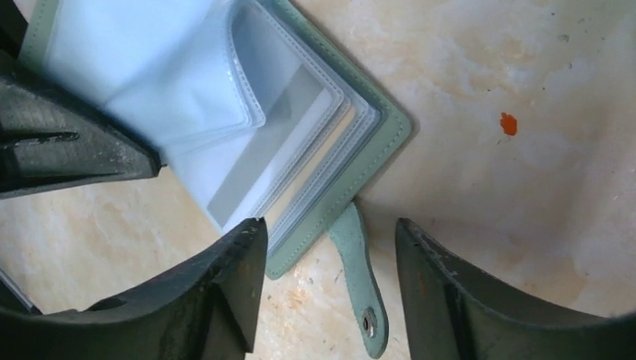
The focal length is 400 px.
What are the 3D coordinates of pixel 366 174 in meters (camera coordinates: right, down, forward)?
(0.019, -0.002, 0.154)

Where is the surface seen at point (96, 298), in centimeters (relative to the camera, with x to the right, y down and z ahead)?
(-17.4, 9.4, 32.4)

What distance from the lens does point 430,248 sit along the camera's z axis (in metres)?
0.108

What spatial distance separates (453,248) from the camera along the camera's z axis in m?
0.141

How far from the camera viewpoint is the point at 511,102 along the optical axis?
0.388 ft

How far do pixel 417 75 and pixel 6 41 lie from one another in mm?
187

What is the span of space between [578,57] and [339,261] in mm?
113

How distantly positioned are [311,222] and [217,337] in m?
0.090

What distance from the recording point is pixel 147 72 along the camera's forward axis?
0.560ft

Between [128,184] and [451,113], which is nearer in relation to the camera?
[451,113]

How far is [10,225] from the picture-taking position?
393mm

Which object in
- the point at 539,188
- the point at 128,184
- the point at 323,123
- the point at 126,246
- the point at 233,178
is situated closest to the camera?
the point at 539,188

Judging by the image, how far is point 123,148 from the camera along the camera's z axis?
0.618 ft

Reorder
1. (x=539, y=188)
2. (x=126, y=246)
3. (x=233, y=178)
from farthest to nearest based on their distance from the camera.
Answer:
(x=126, y=246) > (x=233, y=178) > (x=539, y=188)

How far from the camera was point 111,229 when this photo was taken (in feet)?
0.925

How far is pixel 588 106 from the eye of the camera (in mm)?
107

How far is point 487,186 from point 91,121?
0.169m

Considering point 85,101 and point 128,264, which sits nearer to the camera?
point 85,101

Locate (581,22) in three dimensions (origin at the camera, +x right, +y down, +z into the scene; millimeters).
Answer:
(72, -43, 103)

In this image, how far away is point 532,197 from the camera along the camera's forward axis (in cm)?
12.2

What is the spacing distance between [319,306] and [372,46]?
0.385 feet

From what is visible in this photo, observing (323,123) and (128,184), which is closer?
(323,123)

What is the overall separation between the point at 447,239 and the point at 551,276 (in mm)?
35
